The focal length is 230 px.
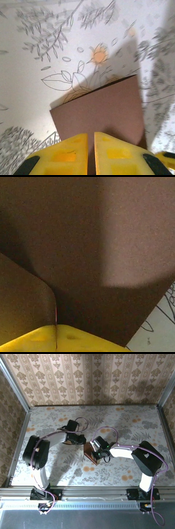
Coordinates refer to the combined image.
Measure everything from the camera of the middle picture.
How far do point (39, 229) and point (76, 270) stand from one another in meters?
0.023

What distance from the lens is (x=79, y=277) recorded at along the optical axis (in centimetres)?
9.2

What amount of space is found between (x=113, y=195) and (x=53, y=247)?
0.100ft

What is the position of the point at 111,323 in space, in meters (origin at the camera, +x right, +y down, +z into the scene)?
(0.009, 0.022, 0.091)

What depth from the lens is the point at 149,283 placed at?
88mm

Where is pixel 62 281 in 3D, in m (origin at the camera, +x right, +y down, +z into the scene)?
(-0.010, 0.007, 0.093)

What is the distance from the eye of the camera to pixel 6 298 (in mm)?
95

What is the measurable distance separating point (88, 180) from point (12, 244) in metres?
0.040

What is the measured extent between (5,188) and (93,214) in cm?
3.9

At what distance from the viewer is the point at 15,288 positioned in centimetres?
9.4

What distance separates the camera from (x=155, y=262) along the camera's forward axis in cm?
8.7

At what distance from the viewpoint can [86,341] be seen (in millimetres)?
78

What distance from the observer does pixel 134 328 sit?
0.091 metres

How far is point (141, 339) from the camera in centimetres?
9.3

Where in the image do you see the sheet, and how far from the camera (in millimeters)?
(99,194), 88 millimeters
